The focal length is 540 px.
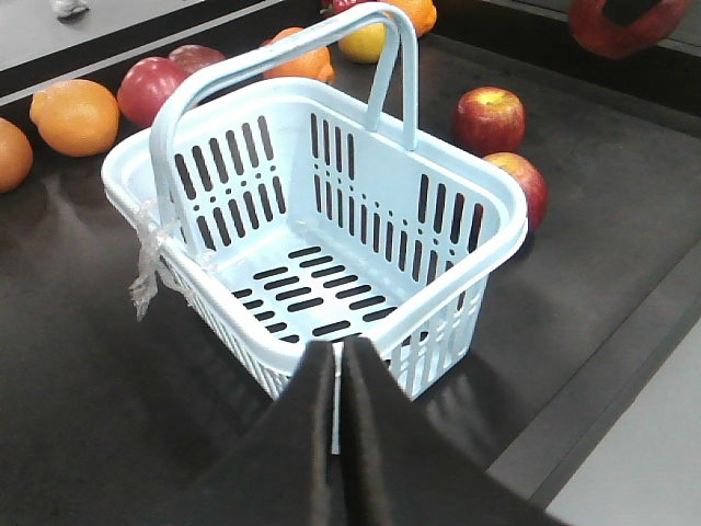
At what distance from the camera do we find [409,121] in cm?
37.4

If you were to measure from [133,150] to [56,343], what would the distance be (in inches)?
7.58

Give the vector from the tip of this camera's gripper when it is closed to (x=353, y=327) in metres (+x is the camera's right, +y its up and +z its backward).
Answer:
(0.009, -0.041, -0.333)

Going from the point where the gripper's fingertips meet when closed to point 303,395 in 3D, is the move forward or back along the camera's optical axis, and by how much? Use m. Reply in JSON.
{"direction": "back", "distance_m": 0.031}

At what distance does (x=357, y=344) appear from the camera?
0.112m

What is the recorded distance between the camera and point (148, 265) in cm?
34.0

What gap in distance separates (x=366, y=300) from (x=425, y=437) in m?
0.399

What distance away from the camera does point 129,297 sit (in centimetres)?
50.9

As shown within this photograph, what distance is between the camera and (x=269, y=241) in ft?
1.770

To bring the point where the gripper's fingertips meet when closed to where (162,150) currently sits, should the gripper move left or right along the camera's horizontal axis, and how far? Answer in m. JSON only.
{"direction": "left", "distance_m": 0.092}

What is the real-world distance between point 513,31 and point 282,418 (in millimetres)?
802

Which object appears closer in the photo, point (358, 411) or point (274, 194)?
point (358, 411)

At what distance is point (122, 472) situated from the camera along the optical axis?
38.6 cm

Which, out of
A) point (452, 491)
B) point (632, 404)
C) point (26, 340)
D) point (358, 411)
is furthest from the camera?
point (26, 340)

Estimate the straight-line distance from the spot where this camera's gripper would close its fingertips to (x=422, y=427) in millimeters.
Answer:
41

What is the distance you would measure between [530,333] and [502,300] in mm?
38

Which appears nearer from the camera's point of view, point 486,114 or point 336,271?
point 336,271

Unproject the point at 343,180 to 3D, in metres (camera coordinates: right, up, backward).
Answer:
(0.001, 0.054, -0.474)

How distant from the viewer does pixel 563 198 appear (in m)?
0.554

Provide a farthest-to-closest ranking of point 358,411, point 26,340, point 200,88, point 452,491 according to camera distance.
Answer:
point 26,340 > point 200,88 > point 358,411 > point 452,491

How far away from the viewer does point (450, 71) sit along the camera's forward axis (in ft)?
2.555

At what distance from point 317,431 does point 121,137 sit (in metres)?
0.679

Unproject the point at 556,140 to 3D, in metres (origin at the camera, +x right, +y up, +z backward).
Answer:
(0.246, 0.116, -0.628)

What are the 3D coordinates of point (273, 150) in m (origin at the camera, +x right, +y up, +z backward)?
(-0.063, 0.084, -0.498)

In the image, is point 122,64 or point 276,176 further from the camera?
point 122,64

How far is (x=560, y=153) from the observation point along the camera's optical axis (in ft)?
1.999

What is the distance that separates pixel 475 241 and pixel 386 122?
111 millimetres
